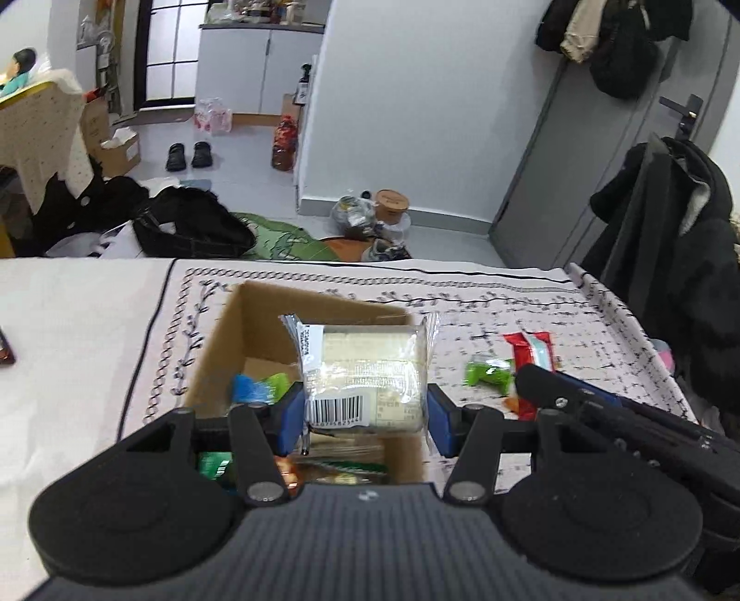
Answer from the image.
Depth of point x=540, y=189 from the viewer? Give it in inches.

Approx. 49.0 inches

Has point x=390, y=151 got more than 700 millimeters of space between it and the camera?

Yes

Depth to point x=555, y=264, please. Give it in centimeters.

Approx. 117.6 centimeters

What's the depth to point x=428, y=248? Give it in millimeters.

Approx. 1407 millimeters

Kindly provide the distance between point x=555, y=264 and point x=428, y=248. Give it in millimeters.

Approx. 529 millimeters

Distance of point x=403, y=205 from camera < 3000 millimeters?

Yes

